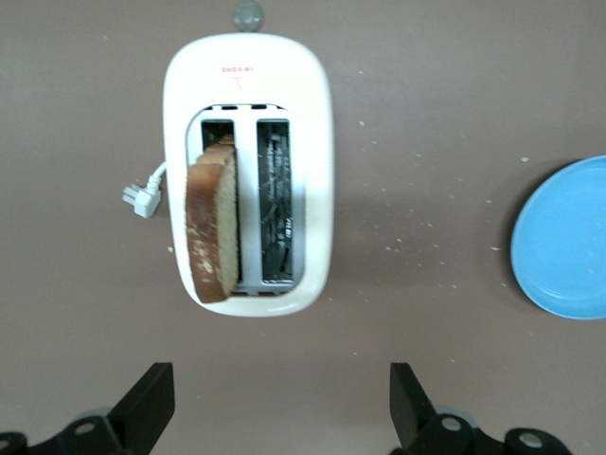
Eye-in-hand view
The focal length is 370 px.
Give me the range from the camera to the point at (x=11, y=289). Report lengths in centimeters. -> About 48.4 centimeters.
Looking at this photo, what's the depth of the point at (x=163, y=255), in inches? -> About 18.3 inches.
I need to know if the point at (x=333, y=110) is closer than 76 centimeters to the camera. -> yep
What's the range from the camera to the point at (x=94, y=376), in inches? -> About 20.3 inches.
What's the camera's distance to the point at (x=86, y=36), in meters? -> Roughly 0.406 meters.
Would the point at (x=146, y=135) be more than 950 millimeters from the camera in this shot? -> nope
